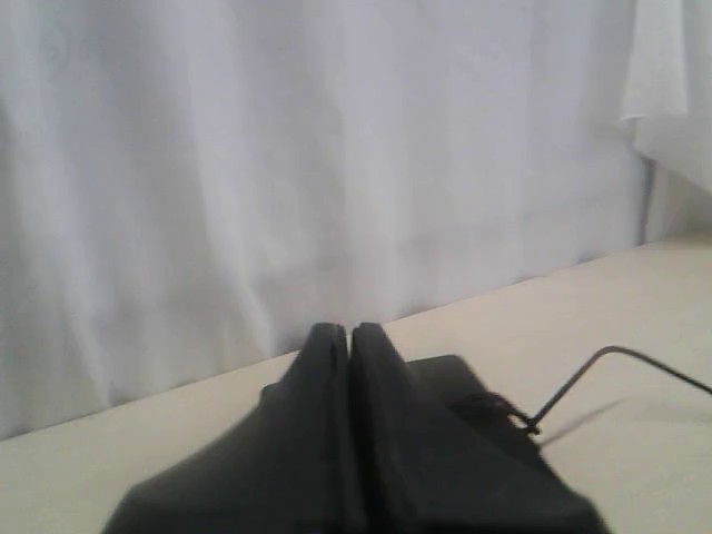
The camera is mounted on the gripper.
| camera depth of the point at x=438, y=269 | 830 millimeters |
| camera depth of the black case located at x=468, y=388 | 511 millimeters |
| the point at x=490, y=89/the point at x=108, y=233 farther from lens | The point at x=490, y=89 |
| the point at x=31, y=298 depth from viewpoint | 588 millimeters |
| range to the point at x=480, y=318 | 789 millimeters |
| lens-to-point at x=37, y=362 distance | 604 millimeters |
